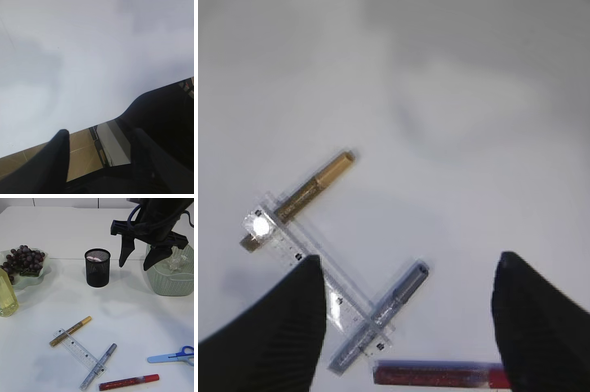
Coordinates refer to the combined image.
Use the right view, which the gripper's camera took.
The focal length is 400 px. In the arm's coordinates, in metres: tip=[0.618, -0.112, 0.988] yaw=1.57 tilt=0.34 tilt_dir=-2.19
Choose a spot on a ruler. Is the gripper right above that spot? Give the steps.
Ruler: at (333, 296)
Going straight down, the gripper lands at: (471, 157)
Gap right in the image ≈ -0.113 m
Gap up in the image ≈ -0.124 m
Image right, in the arm's axes = (cos(yaw), sin(yaw)) = (cos(1.57), sin(1.57)) = (0.001, 1.000)
Image up, in the arm's axes = (-sin(yaw), cos(yaw)) = (-1.000, 0.001)
Move = gap right × image right + gap up × image up = -0.113 × (0.001, 1.000) + (-0.124) × (-1.000, 0.001) = (0.124, -0.113) m
Target = tip + move = (0.618, -0.112) + (0.124, -0.113) = (0.742, -0.225) m
Distance to move = √(0.124² + (-0.113)²) = 0.168 m
Lined up (within 0.02 m)? 0.168 ≥ 0.02, so no
